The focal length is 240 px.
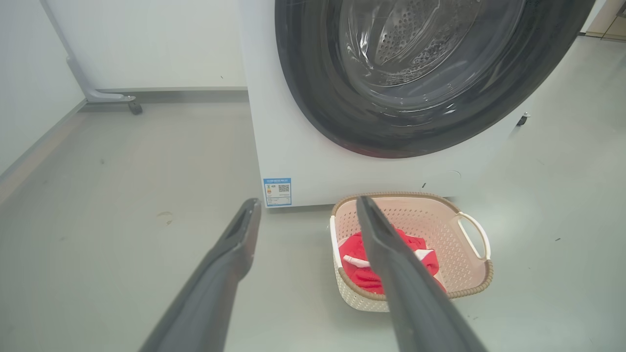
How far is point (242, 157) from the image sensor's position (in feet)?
2.756

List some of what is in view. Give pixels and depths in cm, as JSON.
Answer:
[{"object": "basket", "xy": [439, 235], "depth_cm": 57.0}]

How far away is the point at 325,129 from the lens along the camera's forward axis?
452mm

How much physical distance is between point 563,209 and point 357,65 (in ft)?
2.792

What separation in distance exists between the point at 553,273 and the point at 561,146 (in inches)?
29.56

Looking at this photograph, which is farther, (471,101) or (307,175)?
(307,175)

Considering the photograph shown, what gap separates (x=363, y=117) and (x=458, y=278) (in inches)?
15.29

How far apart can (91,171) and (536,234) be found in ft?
4.563

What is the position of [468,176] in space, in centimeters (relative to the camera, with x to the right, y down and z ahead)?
(42.1, -2.9, 65.2)

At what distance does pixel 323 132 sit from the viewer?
0.458m

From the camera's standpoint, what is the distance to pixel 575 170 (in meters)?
0.893

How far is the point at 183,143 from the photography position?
887 millimetres

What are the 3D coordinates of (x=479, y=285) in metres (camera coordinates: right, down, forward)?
(0.290, 0.173, 0.416)

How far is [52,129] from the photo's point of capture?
34.17 inches

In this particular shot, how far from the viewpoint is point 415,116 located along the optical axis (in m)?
0.451

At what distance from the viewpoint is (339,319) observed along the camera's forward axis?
0.487 metres

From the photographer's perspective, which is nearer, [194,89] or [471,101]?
[471,101]

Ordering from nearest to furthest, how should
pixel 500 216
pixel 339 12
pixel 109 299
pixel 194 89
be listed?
1. pixel 339 12
2. pixel 109 299
3. pixel 500 216
4. pixel 194 89
